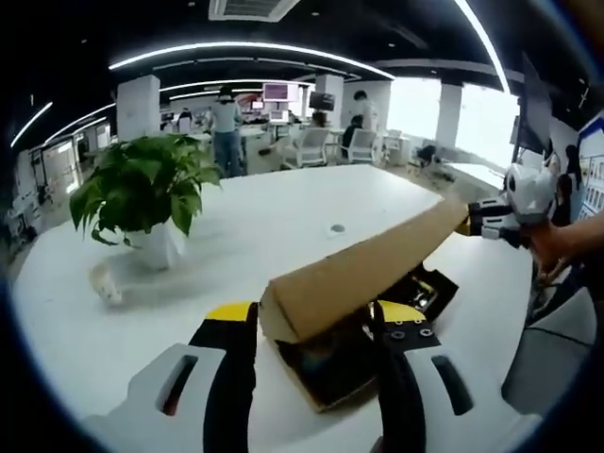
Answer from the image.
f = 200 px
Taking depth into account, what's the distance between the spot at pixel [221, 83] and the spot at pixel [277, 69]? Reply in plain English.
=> They're about 185 cm apart.
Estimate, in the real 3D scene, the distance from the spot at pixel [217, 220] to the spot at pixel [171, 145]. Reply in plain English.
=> 36 cm or so.
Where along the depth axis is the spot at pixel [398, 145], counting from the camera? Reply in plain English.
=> Close to 442 cm.
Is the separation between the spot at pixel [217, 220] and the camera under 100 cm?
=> yes
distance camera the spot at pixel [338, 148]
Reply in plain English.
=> Roughly 345 cm.
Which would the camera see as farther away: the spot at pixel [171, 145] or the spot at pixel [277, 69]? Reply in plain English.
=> That's the spot at pixel [277, 69].
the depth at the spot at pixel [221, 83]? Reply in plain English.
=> About 481 cm from the camera.
